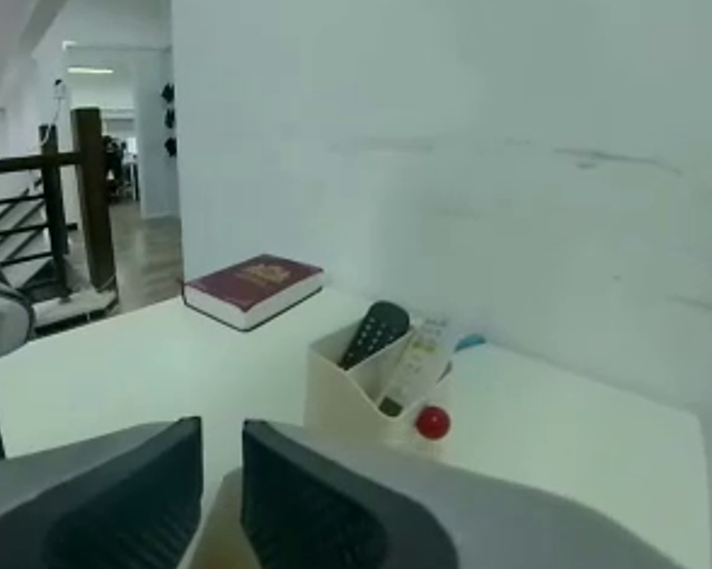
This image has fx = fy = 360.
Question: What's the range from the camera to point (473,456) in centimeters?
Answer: 36.9 centimeters

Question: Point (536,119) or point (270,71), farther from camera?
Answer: point (270,71)

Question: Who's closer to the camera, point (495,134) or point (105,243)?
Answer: point (495,134)

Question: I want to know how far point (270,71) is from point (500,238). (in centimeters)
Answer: 53.7 centimeters

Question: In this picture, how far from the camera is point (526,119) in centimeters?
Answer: 46.8 centimeters

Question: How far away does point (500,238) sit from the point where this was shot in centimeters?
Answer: 53.4 centimeters

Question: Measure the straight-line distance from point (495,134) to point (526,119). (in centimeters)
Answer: 4.6 centimeters

